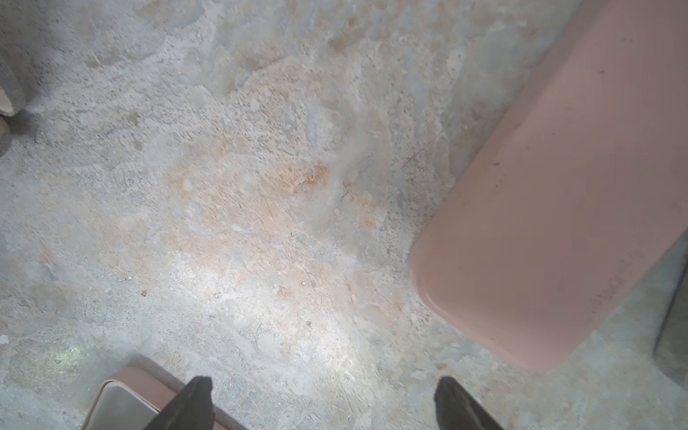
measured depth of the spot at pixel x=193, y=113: 15.7cm
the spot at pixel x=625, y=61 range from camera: 11.1cm
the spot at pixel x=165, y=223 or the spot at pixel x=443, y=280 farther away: the spot at pixel x=165, y=223
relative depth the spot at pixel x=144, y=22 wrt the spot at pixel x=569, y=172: 3.5cm
